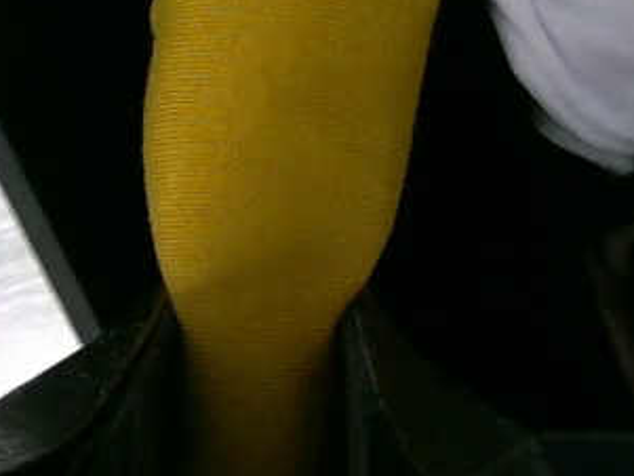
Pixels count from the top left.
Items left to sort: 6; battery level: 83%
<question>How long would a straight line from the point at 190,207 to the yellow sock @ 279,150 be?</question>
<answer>About 1.5cm</answer>
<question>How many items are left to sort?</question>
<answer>6 items</answer>
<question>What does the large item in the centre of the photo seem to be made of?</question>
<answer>Ribbed knitted fabric</answer>
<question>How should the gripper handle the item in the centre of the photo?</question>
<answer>Grip the fabric gently but securely, without snagging it.</answer>
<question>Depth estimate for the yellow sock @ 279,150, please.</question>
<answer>About 11.5cm</answer>
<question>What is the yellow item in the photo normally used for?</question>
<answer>It appears to be a sock, which is normally worn on the foot for warmth and comfort.</answer>
